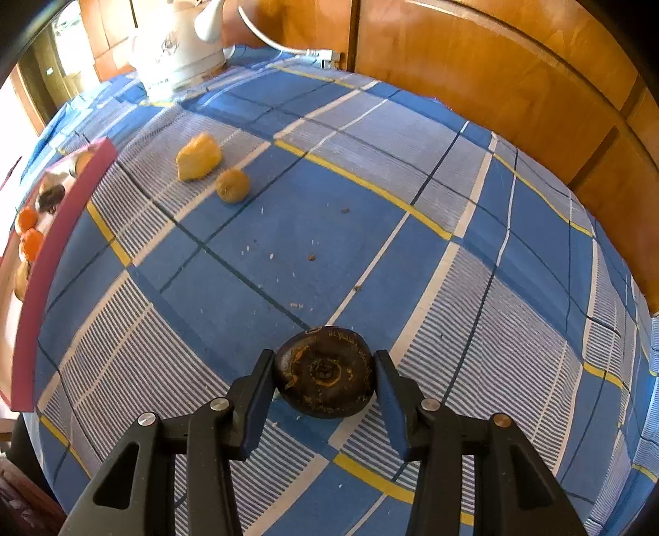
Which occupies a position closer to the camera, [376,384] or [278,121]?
[376,384]

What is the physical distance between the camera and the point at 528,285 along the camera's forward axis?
14.9 cm

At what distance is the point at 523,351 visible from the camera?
0.131 meters

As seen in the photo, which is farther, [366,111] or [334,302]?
[366,111]

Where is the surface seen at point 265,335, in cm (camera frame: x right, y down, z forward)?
(-3.1, 2.5, 13.2)

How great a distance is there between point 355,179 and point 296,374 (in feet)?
0.471

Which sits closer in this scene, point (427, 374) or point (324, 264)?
point (427, 374)

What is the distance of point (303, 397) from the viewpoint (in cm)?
10.1

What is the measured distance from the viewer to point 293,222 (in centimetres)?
16.0

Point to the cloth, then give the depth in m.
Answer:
[288,231], 0.158 m

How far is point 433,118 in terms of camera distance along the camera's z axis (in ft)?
0.734

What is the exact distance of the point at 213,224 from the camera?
15.7cm

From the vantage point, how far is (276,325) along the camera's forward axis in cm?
13.4

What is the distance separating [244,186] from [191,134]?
12.3cm

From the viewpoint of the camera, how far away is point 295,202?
0.167 m

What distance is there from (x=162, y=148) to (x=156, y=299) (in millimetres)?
165

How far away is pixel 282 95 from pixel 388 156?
0.507 ft

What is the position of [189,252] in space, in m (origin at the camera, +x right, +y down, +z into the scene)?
(-0.089, -0.023, 0.149)
